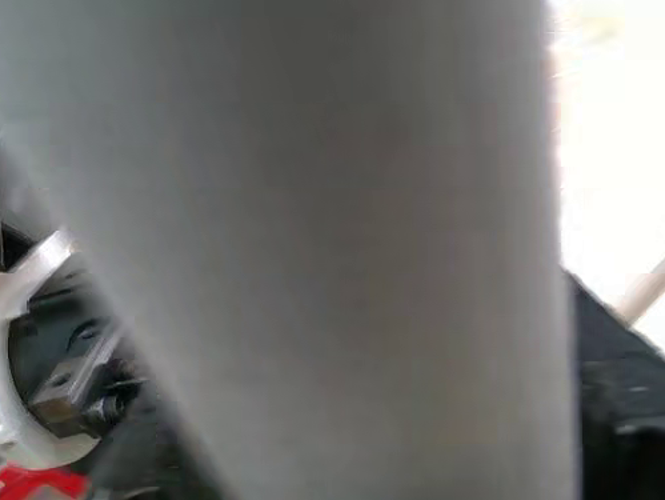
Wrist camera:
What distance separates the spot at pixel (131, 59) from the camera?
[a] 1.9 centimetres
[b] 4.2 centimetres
b

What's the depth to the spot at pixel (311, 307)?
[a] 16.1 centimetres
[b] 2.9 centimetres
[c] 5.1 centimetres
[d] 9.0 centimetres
c

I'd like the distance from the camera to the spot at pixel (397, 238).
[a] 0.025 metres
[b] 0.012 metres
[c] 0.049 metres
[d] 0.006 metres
c

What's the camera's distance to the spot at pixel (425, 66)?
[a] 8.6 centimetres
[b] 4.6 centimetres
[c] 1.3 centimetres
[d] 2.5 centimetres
b

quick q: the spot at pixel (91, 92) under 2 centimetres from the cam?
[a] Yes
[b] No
b

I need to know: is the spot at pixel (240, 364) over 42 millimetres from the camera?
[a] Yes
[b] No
a

